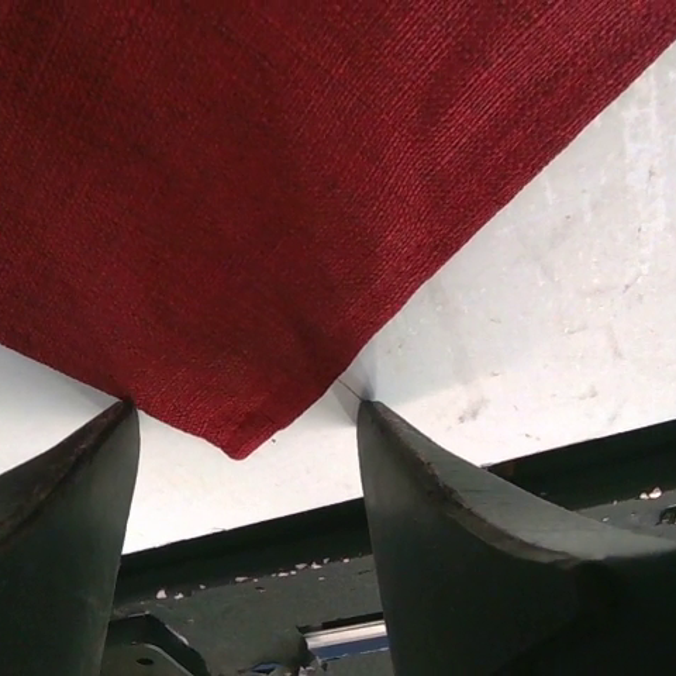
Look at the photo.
Relative to the gripper, is the cloth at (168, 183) on the left? Reply YES or NO.
=> YES
Along the approach direction, how far must the gripper still advance to reach the cloth, in millimeters? Leave out the unit.
=> 11
